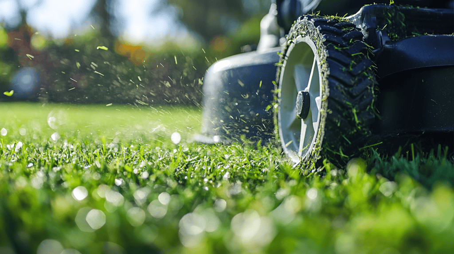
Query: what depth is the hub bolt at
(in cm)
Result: ~73.1 cm
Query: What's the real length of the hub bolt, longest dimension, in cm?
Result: ~3.5 cm
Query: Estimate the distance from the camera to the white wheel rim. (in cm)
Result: ~82.7 cm
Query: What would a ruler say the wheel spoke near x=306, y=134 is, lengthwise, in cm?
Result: ~5.9 cm
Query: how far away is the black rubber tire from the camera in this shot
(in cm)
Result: ~63.0 cm
